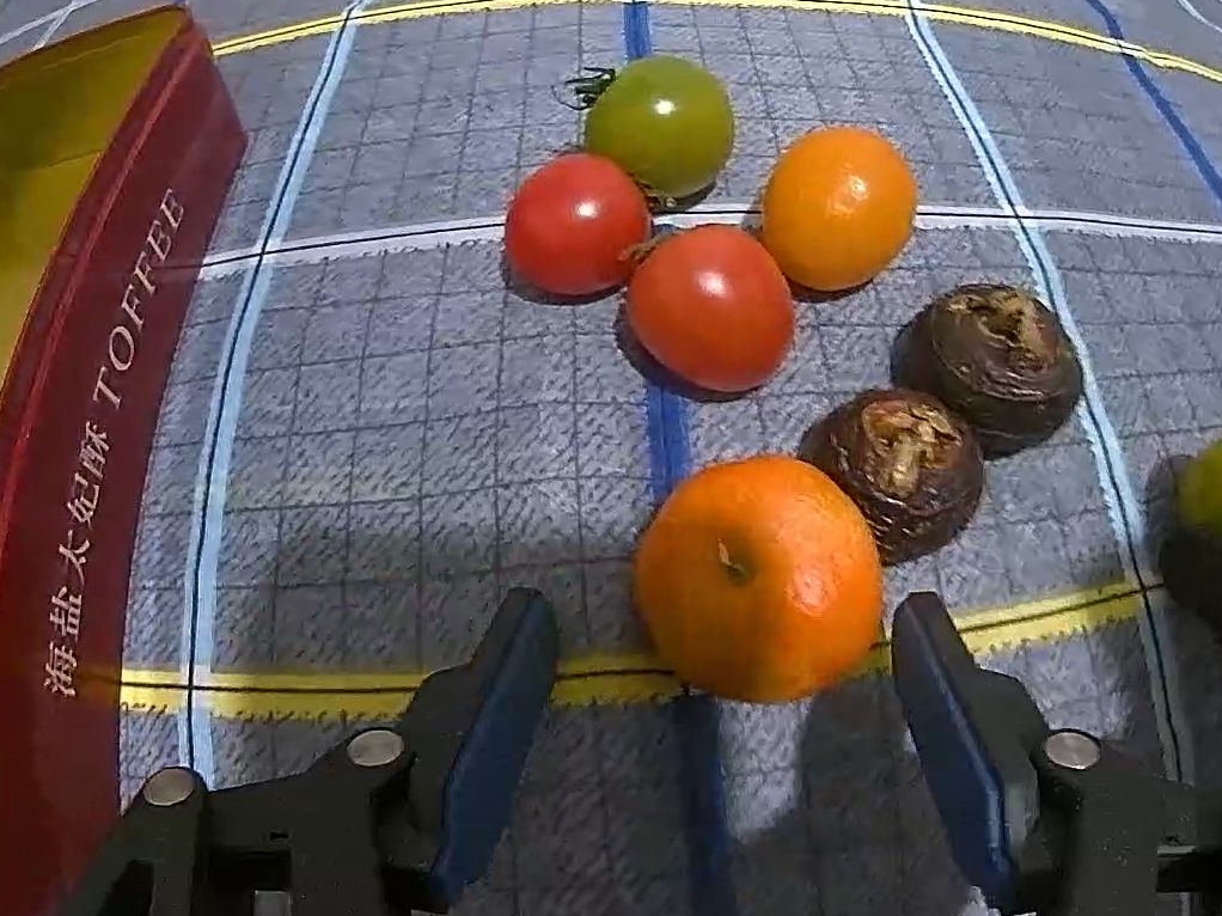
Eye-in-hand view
Query: need distance the orange mandarin at [761, 579] to the red toffee tin at [97, 382]
Result: Approximately 14.0 centimetres.
Query: Determine the physical width of the orange mandarin.
Result: Approximately 3.9 centimetres.
Query: How far does the camera sit from the red toffee tin?
Result: Approximately 11.3 centimetres.
Query: If you stretched a string from the green tomato at [659, 124] straight to the orange tomato at [838, 208], how long would it be?
Result: Approximately 4.4 centimetres.
